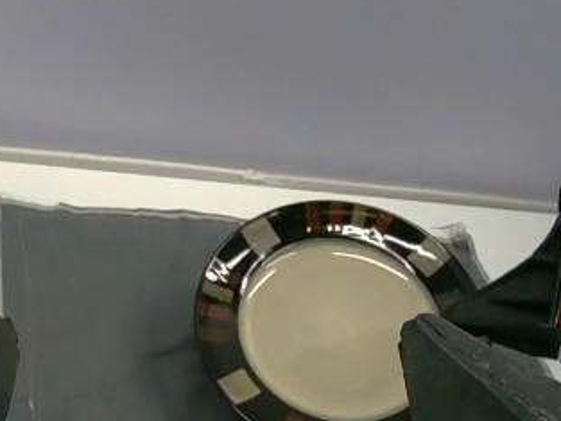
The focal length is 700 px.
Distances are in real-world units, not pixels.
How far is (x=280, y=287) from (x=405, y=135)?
1.231ft

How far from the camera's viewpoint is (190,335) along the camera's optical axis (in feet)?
1.93

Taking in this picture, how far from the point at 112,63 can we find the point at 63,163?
11.7 centimetres

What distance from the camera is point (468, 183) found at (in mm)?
956

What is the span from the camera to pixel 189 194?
0.75 m

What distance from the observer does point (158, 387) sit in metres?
0.54

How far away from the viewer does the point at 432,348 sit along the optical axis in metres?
0.13

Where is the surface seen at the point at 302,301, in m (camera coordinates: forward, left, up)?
(0.553, -0.016, -0.072)

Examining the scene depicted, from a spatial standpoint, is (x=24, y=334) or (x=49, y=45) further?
(x=49, y=45)

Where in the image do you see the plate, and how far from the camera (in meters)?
[325,325], 0.545 meters

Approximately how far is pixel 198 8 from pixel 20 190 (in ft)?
0.80

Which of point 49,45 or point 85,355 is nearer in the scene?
point 85,355

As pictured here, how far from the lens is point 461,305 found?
0.54m

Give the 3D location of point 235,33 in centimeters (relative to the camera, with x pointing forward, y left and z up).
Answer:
(70.4, 4.5, 17.5)

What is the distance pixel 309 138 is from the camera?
2.709ft

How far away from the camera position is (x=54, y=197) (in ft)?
2.19

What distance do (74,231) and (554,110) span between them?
0.61 meters

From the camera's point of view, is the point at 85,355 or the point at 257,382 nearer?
the point at 257,382
